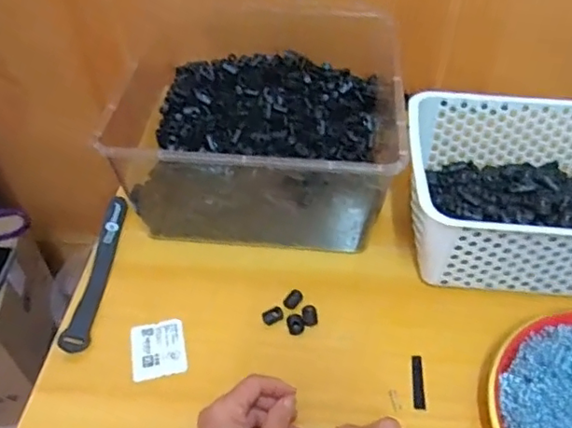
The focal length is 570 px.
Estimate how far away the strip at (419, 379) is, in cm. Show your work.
Edge pixels: (415, 355), (419, 410)
Physical span ≈ 5.0 cm
Span in the image = √((419 − 415)² + (410 − 355)²) = 55 px
Depth = focal length × physical span / span in the image = 570 × 5.0 / 55 = 51.8 cm
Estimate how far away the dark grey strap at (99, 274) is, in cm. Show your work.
Edge pixels: (126, 201), (68, 353)
Physical span ≈ 17.1 cm
Span in the image = √((126 − 68)² + (353 − 201)²) = 163 px
Depth = focal length × physical span / span in the image = 570 × 17.1 / 163 = 59.8 cm
